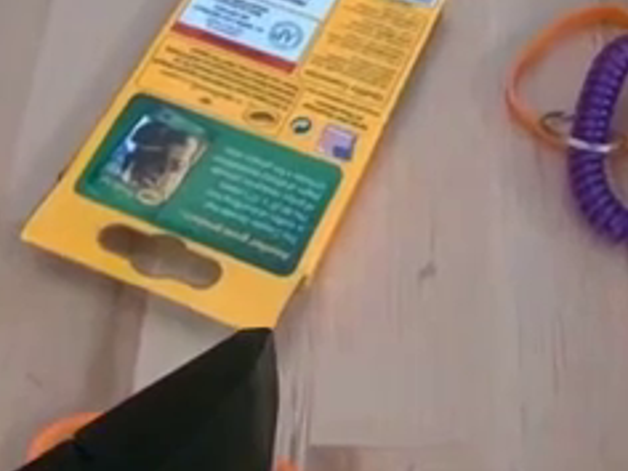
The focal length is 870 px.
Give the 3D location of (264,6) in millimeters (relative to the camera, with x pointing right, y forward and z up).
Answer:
(-14, 250, 66)

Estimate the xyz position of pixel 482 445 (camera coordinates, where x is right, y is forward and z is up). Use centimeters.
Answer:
(4.1, 20.5, -5.0)

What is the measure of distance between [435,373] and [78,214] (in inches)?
3.91

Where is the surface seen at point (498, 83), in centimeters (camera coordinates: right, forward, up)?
(5.4, 24.4, 4.4)

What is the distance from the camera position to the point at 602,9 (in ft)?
0.812

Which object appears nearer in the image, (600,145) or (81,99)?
(600,145)

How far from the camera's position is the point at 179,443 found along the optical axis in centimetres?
7.5

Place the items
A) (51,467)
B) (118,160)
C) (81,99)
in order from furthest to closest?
1. (81,99)
2. (118,160)
3. (51,467)

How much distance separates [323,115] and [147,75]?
0.166ft

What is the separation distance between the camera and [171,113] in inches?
9.38

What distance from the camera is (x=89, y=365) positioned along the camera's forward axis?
22.3 cm

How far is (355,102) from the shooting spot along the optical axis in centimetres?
23.4

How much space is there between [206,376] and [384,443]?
0.125 metres

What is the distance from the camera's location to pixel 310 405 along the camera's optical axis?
21.3cm

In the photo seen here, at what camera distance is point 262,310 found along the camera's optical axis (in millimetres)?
212

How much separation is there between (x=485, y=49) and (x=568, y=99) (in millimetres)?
29

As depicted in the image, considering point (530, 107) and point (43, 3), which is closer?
point (530, 107)

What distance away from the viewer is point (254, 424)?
0.308 feet

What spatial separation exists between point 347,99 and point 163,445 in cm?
17.1

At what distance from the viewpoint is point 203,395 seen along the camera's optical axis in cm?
8.6

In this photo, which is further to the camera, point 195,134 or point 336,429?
point 195,134

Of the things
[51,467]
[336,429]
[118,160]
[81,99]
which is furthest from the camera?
[81,99]
